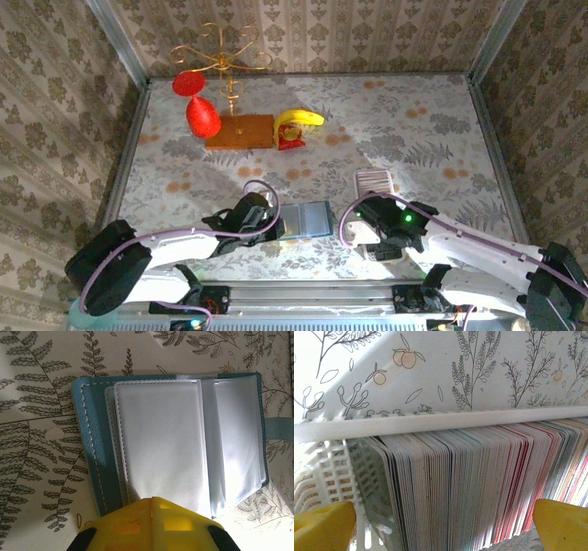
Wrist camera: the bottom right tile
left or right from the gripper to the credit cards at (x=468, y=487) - right
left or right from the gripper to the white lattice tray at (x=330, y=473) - left
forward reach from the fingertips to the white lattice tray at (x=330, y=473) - 21 mm
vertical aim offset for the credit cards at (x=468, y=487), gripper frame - up by 13 mm
